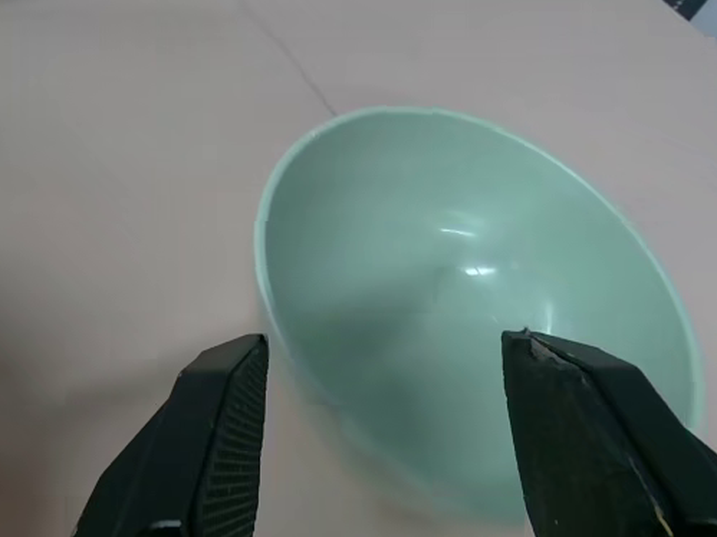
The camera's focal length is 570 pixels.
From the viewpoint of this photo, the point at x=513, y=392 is 3.8 inches away.
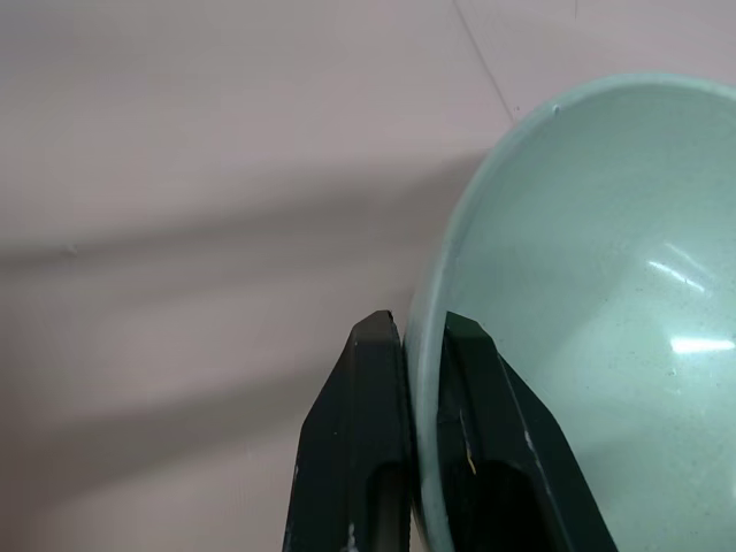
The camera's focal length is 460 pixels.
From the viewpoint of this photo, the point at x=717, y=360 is 5.4 inches away.
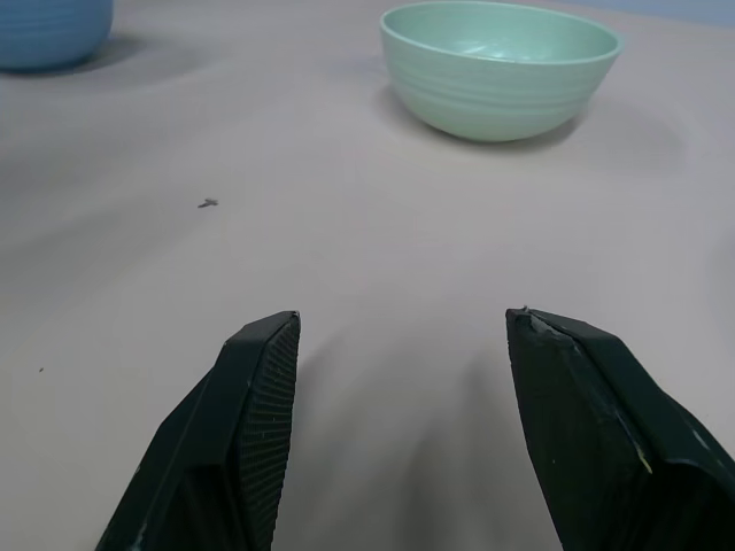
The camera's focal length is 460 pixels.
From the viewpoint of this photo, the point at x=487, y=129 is 9.6 inches away.
